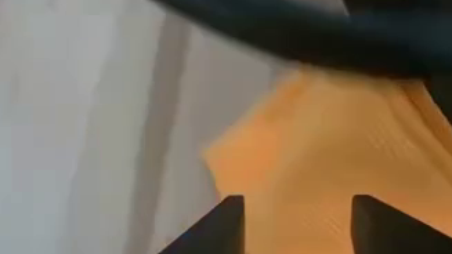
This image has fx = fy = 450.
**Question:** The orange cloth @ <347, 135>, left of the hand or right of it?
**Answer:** Right.

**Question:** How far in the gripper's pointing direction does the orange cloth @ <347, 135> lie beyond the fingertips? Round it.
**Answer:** ~0.08 meters.

